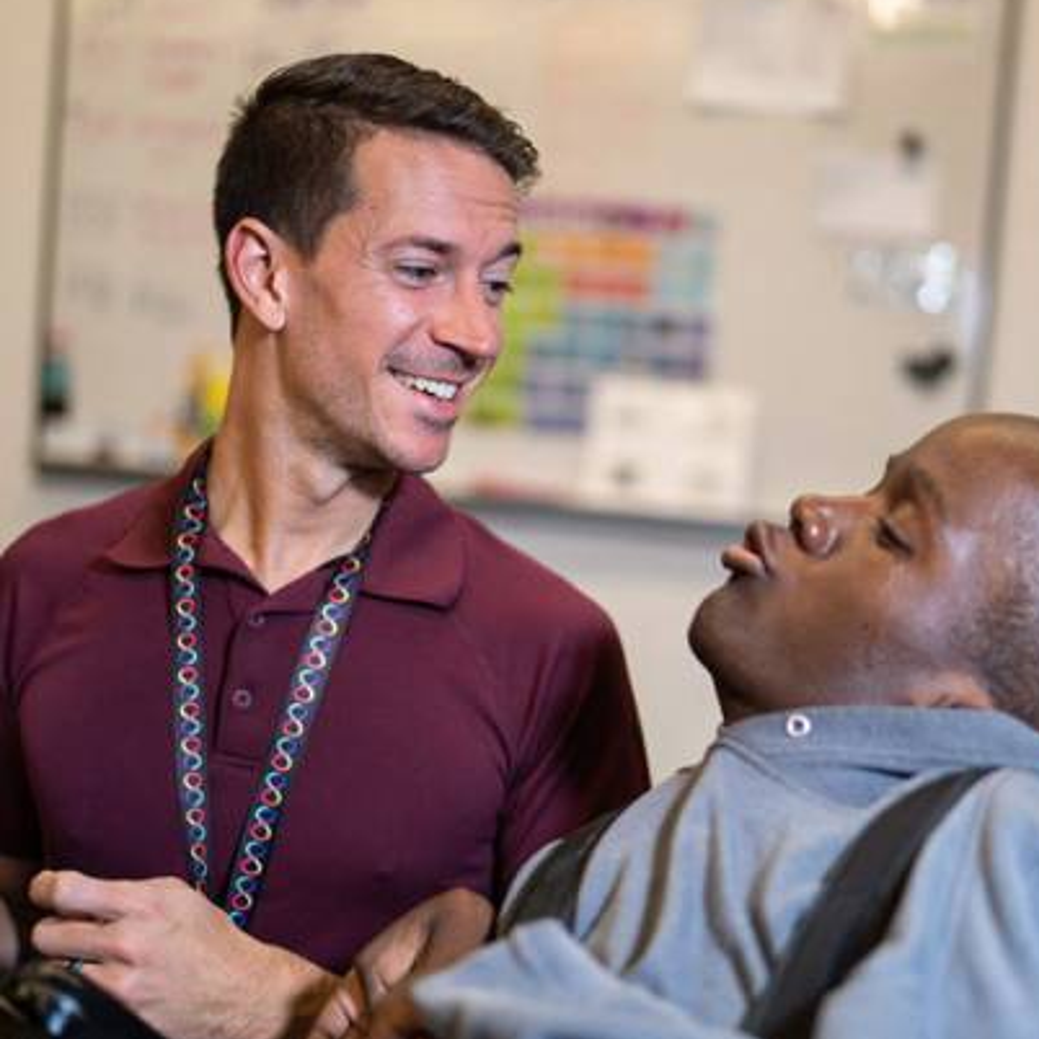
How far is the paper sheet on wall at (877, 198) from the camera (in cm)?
275.8
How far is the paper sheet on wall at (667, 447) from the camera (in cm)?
282.0
